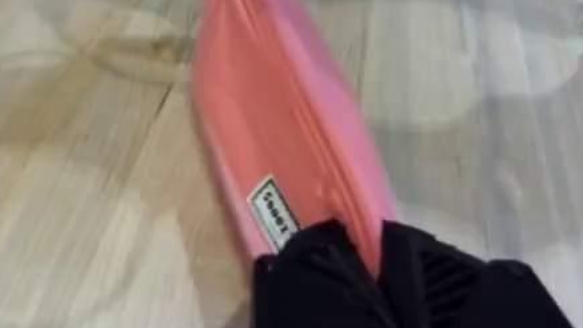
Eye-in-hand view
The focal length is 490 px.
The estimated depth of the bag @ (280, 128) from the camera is 21 centimeters.
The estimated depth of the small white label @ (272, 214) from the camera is 21 centimeters.
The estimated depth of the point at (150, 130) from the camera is 30 centimeters.
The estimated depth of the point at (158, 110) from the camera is 32 centimeters.
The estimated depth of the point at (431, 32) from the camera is 45 centimeters.
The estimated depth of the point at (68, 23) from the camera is 34 centimeters.
